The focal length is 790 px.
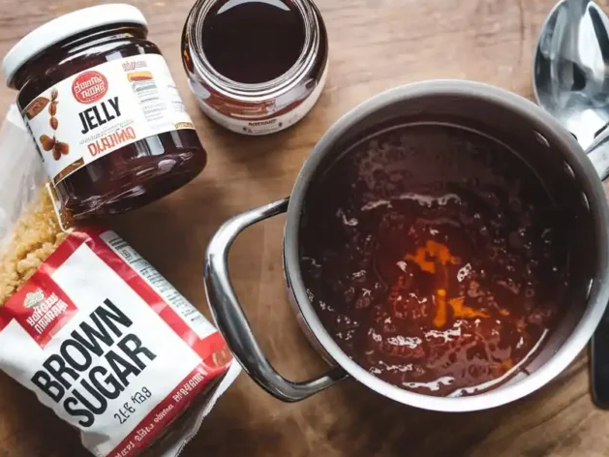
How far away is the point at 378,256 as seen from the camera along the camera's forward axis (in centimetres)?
55

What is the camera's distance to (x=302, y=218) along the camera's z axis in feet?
1.75

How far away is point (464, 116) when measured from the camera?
20.8 inches

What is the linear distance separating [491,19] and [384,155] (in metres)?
0.17

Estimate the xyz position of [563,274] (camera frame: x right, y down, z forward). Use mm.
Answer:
(176, 31, 540)

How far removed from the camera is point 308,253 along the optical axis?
0.54 meters

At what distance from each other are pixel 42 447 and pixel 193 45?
1.09 feet

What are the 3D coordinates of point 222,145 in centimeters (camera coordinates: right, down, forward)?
(-6, -6, 62)

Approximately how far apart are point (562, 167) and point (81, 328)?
0.34 m

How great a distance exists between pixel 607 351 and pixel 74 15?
1.52 feet

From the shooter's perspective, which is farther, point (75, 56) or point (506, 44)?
point (506, 44)

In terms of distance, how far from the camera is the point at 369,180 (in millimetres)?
545

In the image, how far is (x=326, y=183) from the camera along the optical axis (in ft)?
1.77

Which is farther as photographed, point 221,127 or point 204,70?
point 221,127

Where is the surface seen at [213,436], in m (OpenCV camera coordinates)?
(-0.07, 0.16, 0.62)

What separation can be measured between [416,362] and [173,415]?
17cm

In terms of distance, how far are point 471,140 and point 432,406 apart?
188 mm

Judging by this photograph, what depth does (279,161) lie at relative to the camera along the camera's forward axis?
61 cm

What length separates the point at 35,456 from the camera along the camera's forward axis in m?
0.62

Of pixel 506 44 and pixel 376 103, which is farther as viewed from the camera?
pixel 506 44

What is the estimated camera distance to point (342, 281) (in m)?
0.54
